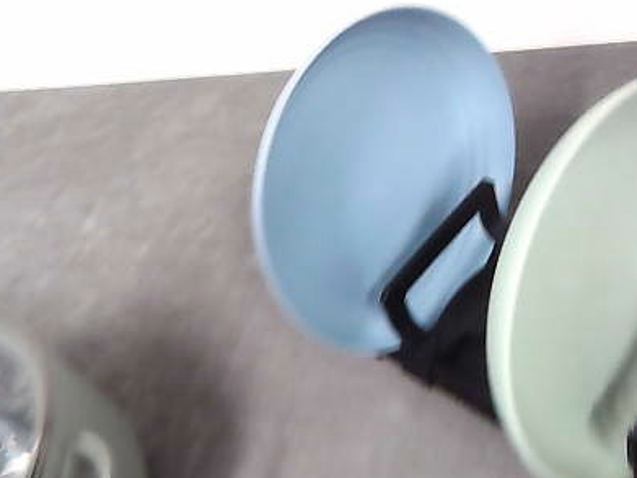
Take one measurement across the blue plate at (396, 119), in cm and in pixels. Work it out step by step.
Actual span ≈ 19.5 cm
Edge pixels: (277, 298), (477, 43)
Span in pixels = √((477 - 277)² + (298 - 43)²) = 324 px
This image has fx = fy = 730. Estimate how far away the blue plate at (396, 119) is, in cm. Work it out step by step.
Distance = focal length × actual span / span in pixels = 730 × 19.5 / 324 = 43.9 cm
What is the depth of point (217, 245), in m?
0.632
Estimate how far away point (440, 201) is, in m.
0.488
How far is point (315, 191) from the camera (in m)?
0.437
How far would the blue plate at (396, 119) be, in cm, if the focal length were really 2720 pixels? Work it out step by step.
Distance = focal length × actual span / span in pixels = 2720 × 19.5 / 324 = 163.7 cm
